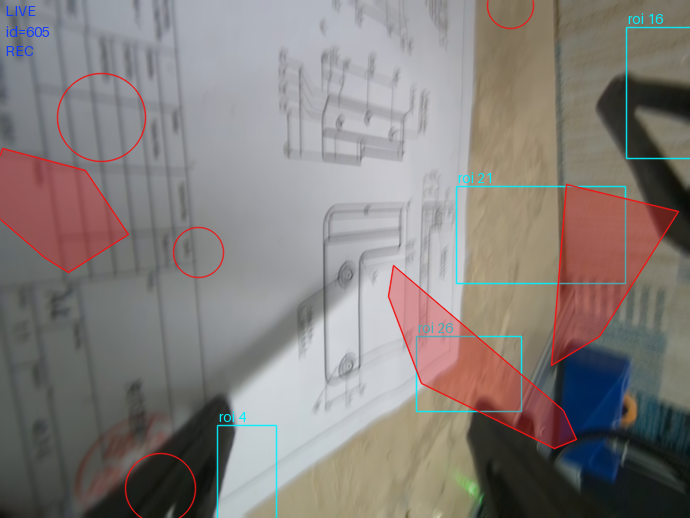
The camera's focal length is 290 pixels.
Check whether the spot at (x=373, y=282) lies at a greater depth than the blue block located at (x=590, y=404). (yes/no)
no
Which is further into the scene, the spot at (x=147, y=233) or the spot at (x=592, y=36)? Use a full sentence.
When the spot at (x=147, y=233) and the spot at (x=592, y=36) are compared by camera distance, the farther is the spot at (x=592, y=36).
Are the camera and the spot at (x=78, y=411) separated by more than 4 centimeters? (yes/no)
yes
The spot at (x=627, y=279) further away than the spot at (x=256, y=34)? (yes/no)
yes
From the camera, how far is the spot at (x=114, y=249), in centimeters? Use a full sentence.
The range from the camera to the spot at (x=114, y=249) is 7.5 centimeters.
